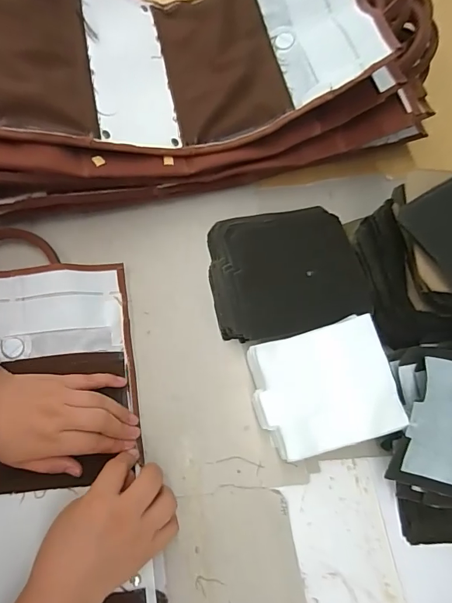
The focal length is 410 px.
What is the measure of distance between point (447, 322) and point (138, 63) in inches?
16.53

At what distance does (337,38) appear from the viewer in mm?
474

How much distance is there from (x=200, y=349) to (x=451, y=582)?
307 millimetres

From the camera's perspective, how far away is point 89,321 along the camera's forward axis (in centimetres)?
40.2

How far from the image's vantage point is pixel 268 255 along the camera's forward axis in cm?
45.2

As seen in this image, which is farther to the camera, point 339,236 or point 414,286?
point 339,236

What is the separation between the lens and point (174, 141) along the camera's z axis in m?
0.458

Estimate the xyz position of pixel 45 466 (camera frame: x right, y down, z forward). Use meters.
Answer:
(-0.159, 0.146, 0.325)

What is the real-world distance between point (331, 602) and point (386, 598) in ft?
0.162

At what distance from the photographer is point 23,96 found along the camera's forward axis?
0.390 metres

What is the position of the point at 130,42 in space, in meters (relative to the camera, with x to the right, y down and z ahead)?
(-0.114, -0.283, 0.495)

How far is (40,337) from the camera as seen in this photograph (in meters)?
0.386

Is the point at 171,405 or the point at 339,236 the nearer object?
the point at 171,405

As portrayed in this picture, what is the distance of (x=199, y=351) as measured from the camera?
415mm

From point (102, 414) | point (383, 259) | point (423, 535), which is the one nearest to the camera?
point (102, 414)

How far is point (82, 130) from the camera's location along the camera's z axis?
0.409 m

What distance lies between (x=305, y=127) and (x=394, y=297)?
0.197m

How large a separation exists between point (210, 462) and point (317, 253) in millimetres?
246

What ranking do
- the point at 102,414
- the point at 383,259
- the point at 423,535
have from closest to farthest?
the point at 102,414 → the point at 423,535 → the point at 383,259

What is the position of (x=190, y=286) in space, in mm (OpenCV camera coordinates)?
(-43, -11, 447)

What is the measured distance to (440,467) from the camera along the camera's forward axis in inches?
14.49

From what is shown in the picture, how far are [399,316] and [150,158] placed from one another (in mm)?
294

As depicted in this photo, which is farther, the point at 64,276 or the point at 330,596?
the point at 64,276
